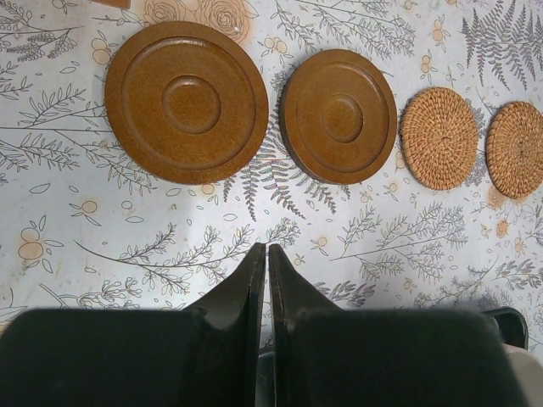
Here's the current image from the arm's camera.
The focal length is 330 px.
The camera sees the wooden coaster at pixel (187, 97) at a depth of 22.4 centimeters.
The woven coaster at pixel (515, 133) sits 35.9 centimeters from the camera.
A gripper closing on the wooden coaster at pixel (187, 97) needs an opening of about 10.7 centimeters.
